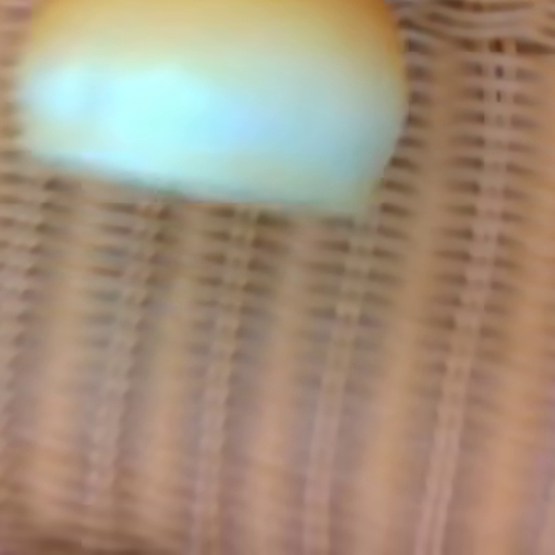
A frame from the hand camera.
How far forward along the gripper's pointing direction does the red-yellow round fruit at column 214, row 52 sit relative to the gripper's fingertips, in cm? 4.9
